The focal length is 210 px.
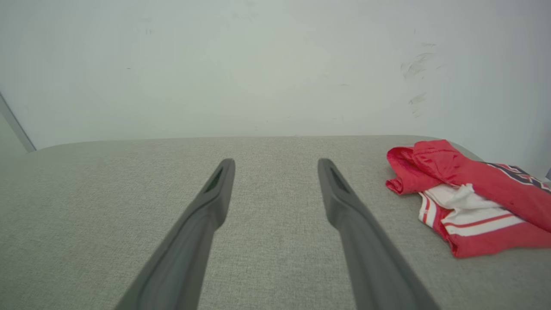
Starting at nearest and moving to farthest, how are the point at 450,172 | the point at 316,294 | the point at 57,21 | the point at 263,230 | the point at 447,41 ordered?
1. the point at 316,294
2. the point at 263,230
3. the point at 450,172
4. the point at 447,41
5. the point at 57,21

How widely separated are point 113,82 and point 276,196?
70.8cm

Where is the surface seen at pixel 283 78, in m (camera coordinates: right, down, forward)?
(0.026, -0.214, 0.607)

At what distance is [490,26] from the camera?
49.6cm

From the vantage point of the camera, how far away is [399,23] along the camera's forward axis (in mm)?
519

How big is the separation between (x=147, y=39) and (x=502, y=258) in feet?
2.76

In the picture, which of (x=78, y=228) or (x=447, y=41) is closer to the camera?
(x=78, y=228)

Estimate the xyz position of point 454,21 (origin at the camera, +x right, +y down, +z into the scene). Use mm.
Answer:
(449, -327, 501)

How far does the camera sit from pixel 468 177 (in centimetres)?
25.8

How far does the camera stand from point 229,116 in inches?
26.55

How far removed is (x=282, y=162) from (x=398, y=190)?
17.9cm

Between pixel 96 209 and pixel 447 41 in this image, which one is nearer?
pixel 96 209

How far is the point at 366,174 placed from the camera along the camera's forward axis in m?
0.32

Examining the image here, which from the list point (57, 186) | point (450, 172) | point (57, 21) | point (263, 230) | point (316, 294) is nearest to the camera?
point (316, 294)

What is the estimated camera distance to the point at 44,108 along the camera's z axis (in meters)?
0.75

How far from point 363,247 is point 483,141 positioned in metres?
0.83

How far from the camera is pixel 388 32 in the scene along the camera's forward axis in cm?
53.0

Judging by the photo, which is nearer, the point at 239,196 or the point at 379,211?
the point at 379,211

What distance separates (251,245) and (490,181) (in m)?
0.30

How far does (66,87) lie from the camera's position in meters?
0.70

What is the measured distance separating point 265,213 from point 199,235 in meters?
0.20

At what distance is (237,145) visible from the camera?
17.58 inches

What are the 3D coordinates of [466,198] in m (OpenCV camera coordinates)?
(0.215, 0.052, 0.228)
